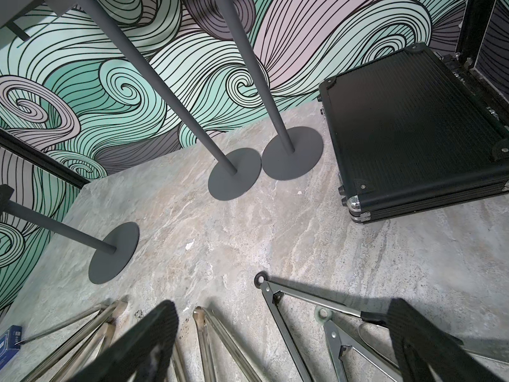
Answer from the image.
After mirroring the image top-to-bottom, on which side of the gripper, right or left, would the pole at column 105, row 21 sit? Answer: left
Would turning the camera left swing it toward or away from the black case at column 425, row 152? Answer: away from
